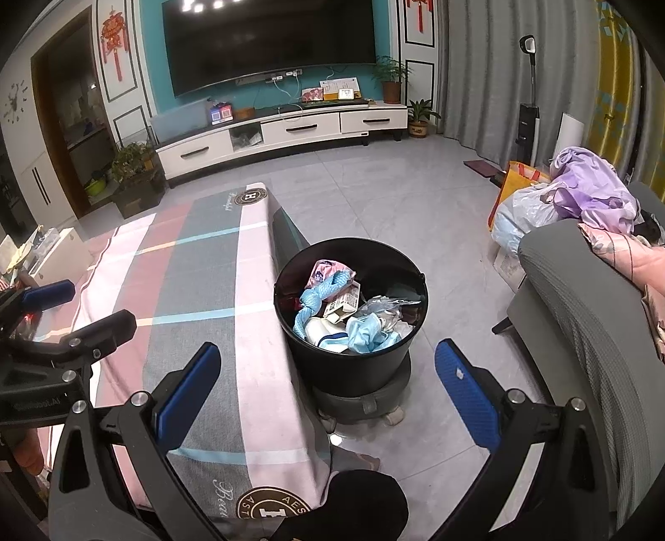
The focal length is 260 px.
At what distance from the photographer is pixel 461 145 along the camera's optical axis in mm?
2036

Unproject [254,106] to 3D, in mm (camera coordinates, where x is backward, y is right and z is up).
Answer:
(-1726, -629, 1332)

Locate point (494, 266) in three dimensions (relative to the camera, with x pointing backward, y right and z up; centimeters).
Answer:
(-92.8, 67.9, 1.4)

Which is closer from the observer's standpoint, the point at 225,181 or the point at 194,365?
the point at 194,365

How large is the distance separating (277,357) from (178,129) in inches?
79.76

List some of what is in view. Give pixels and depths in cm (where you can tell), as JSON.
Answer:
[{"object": "black round trash bin", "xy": [345, 371], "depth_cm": 31.8}, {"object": "grey sofa", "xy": [585, 316]}, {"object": "TV cabinet", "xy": [282, 130], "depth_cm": 170.7}, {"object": "cloth-covered table", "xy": [198, 273], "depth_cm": 41.6}]

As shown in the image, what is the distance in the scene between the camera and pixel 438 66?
1758 millimetres

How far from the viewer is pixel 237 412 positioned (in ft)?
0.827

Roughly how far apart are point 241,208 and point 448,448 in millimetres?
798

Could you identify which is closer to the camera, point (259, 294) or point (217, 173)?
point (259, 294)

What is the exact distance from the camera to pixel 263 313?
1.153 ft

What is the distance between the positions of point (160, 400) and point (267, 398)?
22.8 centimetres

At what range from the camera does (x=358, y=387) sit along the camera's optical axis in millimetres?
376

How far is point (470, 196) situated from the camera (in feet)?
4.399

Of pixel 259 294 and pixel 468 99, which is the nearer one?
pixel 259 294

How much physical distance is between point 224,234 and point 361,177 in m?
1.233

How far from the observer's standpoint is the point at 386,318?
15.49 inches

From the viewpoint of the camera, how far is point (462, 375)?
3.23 inches
